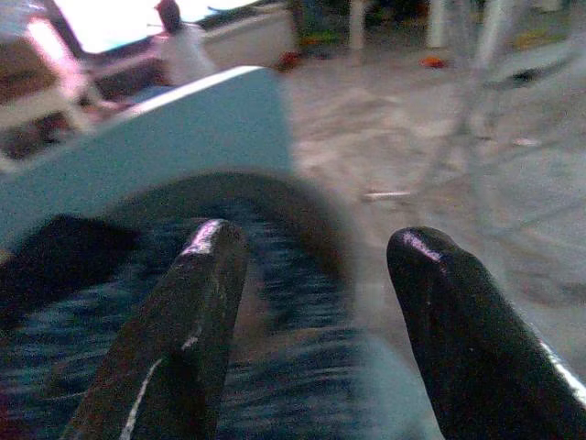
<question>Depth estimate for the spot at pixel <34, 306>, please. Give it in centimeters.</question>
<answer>The range from the camera to the spot at pixel <34, 306> is 31.5cm.</answer>
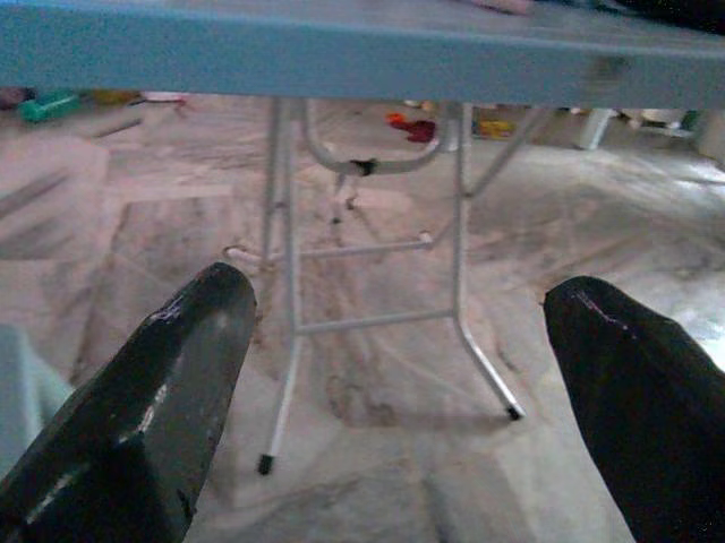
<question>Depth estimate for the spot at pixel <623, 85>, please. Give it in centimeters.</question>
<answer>The range from the camera to the spot at pixel <623, 85> is 33.4cm.</answer>
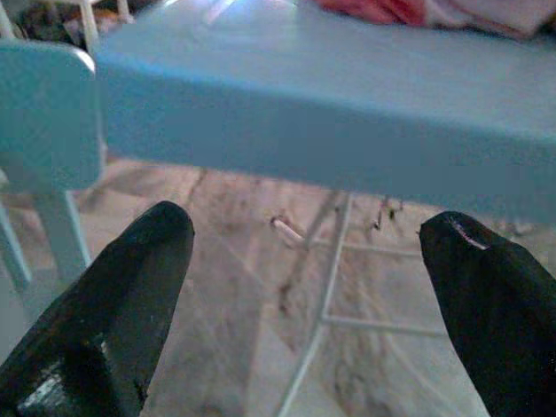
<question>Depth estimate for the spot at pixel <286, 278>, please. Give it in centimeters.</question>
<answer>The range from the camera to the spot at pixel <286, 278> is 98.9cm.</answer>
